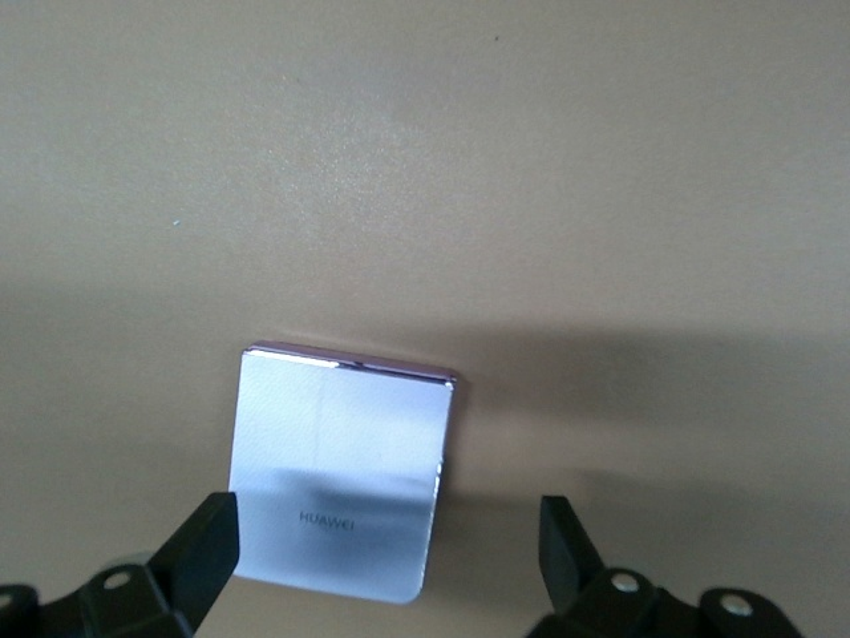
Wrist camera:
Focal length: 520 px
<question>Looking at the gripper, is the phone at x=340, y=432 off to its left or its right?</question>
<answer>Left</answer>
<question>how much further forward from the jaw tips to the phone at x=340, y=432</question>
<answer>1.7 cm</answer>
